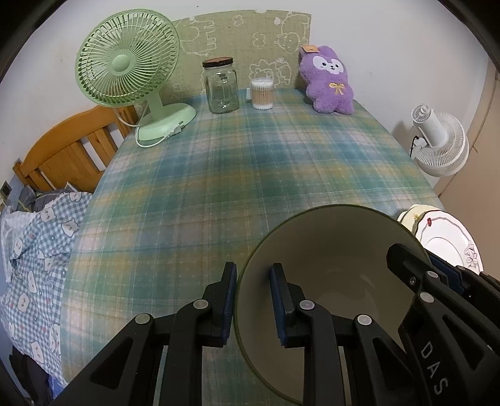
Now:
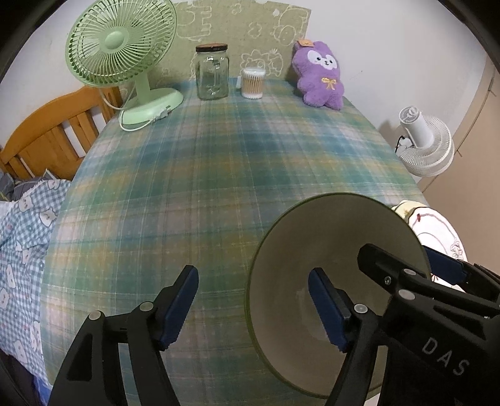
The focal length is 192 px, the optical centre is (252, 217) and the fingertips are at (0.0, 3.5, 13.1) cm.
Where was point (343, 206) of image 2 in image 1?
[336, 216]
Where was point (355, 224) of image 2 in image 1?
[350, 233]
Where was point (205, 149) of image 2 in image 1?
[217, 163]
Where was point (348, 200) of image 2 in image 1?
[341, 210]
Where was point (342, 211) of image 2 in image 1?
[338, 222]
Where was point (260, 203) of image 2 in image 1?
[269, 214]
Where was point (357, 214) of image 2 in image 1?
[352, 224]
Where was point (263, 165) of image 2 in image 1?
[273, 176]
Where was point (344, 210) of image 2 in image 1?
[338, 219]
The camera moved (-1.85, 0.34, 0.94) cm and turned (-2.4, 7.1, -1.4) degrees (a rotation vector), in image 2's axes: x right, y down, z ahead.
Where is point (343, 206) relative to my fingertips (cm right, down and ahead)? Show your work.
Same point in image 1: (336, 216)
Lens distortion: small
Without the rotation = (336, 216) rotated by (2.4, -7.1, 1.4) degrees = (309, 210)
Parallax in x = 309 - 343 = -34 px
Pixels from centre = 309 - 252 = 57 px
Depth = (focal length * move right - pixels from centre * move ahead) / parallax = (192 * (-1.85) - 57 * 0.94) / (-34) = (-355.2 - 53.58) / (-34) = -408.78 / (-34) = 12.0 cm
Right of the camera ~ 6.2 cm
Down from the camera ~ -0.7 cm
From the fingertips = (right, down, depth) - fingertips = (6.2, -0.7, 12.0) - (0.0, 3.5, 13.1) = (6.2, -4.2, -1.1) cm
Between the fingers? no
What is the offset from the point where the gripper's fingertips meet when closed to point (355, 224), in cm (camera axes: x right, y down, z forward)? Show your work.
Same point in image 1: (350, 233)
Lens distortion: significant, but it mostly cancels in the depth
Without the rotation = (350, 233) rotated by (2.4, -7.1, 1.4) degrees = (321, 226)
Parallax in x = 321 - 355 = -34 px
Pixels from centre = 321 - 252 = 69 px
Depth = (focal length * move right - pixels from centre * move ahead) / parallax = (192 * (-1.85) - 69 * 0.94) / (-34) = (-355.2 - 64.86) / (-34) = -420.06 / (-34) = 12.4 cm
Right of the camera ~ 7.4 cm
Down from the camera ~ 0.5 cm
From the fingertips = (right, down, depth) - fingertips = (7.4, 0.5, 12.4) - (0.0, 3.5, 13.1) = (7.4, -3.0, -0.7) cm
Between the fingers? no
